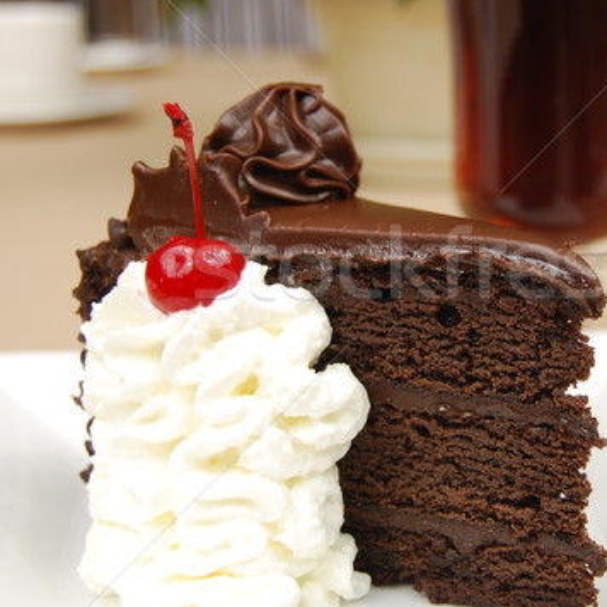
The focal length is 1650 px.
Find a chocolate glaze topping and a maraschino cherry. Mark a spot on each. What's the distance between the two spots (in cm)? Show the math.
Chocolate glaze topping: pixel (312, 200), depth ~ 43.8 cm
Maraschino cherry: pixel (191, 254), depth ~ 40.0 cm
Difference in the image plane ~ 3.0 cm
Depth difference = 43.8 - 40.0 = 3.8 cm
Total distance = sqrt(difference in the image plane**2 + depth difference**2) = sqrt(3.0**2 + 3.8**2) = 4.8 cm
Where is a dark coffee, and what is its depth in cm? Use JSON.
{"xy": [553, 94], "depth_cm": 54.4}
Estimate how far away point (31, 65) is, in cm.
80.9
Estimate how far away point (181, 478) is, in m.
0.41
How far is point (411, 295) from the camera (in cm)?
42.1
